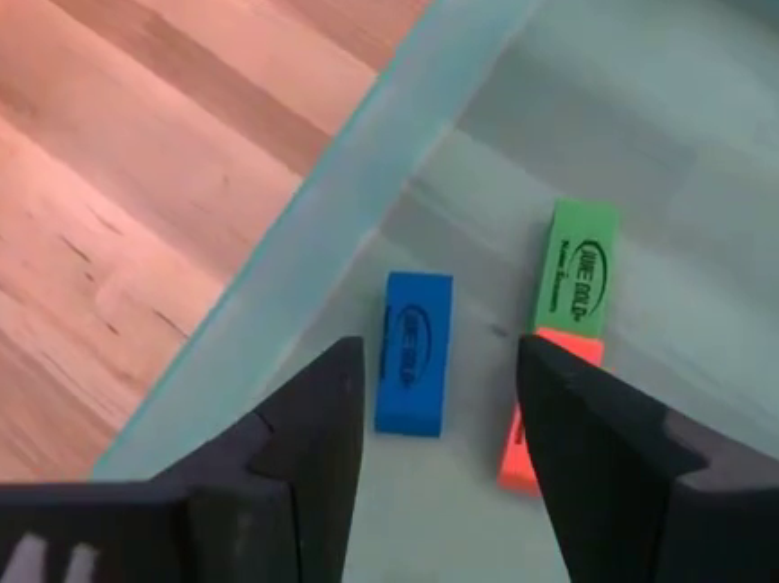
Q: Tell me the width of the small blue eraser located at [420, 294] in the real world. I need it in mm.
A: 20 millimeters or so.
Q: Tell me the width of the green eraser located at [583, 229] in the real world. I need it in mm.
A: 21 millimeters or so.
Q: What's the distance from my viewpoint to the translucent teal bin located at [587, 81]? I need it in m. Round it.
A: Maybe 0.19 meters.
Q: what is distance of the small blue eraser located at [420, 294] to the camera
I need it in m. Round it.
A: 0.18 meters, roughly.
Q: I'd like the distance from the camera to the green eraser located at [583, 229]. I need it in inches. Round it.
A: 7 inches from the camera.
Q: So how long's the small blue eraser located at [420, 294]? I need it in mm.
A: My estimate is 49 millimeters.
